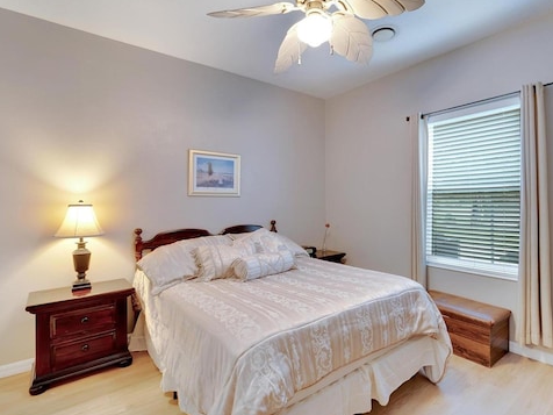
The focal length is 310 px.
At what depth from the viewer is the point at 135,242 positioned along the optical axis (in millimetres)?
3036

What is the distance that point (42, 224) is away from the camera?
2712 millimetres

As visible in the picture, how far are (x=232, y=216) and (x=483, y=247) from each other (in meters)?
2.62

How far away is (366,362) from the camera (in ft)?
6.05

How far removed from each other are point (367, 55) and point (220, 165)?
6.68 ft

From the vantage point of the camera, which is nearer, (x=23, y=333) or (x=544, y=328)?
(x=544, y=328)

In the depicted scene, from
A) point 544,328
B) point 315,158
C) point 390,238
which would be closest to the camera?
point 544,328

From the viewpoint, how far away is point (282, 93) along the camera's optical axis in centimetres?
398

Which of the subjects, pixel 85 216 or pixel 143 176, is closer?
pixel 85 216

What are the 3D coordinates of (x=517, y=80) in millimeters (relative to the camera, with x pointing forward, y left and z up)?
(2409, -2076, 1090)

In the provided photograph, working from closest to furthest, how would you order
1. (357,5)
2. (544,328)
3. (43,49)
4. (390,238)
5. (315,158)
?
1. (357,5)
2. (544,328)
3. (43,49)
4. (390,238)
5. (315,158)

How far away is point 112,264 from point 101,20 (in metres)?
2.07

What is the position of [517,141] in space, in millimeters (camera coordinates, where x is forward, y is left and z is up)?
(2452, -2096, 576)

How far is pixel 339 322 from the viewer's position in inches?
66.9

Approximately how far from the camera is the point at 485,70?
8.58 feet

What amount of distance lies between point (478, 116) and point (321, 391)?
8.88 feet

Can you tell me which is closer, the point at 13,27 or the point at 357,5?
the point at 357,5

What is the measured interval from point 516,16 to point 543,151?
1123 millimetres

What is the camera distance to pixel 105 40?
9.50 ft

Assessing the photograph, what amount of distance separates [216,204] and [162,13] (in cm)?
183

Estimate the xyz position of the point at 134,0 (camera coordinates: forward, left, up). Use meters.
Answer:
(2.33, 1.03, 1.53)

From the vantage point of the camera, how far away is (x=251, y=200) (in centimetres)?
375

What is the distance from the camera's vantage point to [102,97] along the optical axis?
9.54 ft
